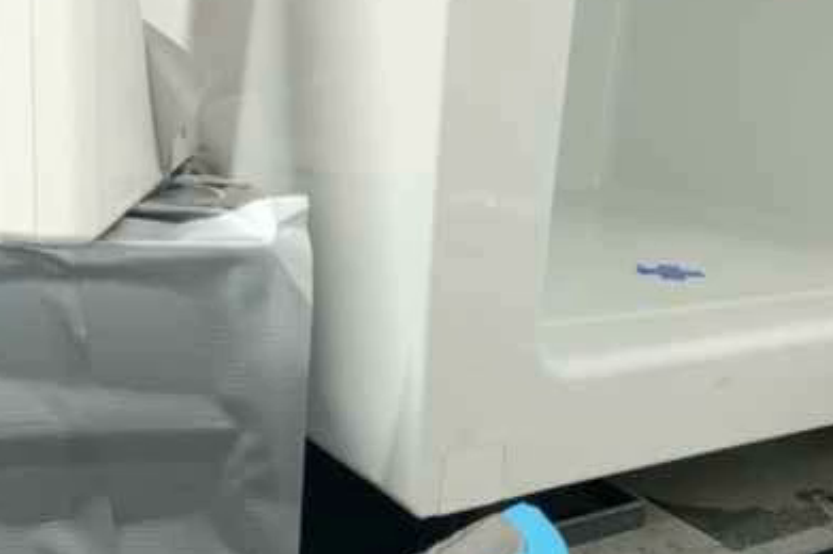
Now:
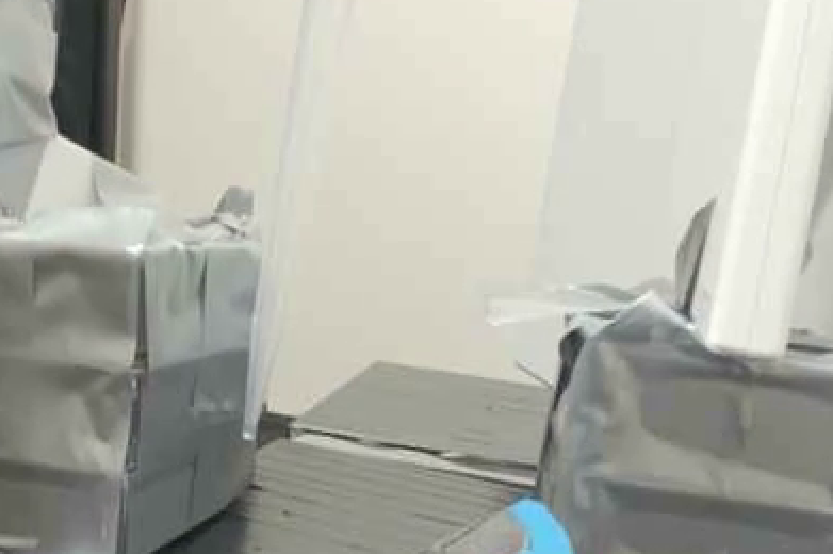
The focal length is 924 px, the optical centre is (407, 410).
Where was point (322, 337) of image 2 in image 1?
out of view
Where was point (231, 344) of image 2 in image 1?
out of view
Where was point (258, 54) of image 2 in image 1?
out of view
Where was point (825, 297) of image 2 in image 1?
[266, 137]
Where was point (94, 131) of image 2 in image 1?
out of view
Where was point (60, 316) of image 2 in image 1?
out of view
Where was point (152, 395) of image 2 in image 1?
out of view
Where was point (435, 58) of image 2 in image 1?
out of view
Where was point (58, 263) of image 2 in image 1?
out of view
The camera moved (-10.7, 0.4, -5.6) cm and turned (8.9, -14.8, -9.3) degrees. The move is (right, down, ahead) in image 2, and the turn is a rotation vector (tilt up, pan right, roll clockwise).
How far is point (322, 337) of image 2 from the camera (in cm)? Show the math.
In image 1: out of view, so can't triangulate
Depth ≈ 127.5 cm
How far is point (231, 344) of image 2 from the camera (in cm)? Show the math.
In image 1: out of view, so can't triangulate
Depth ≈ 36.8 cm
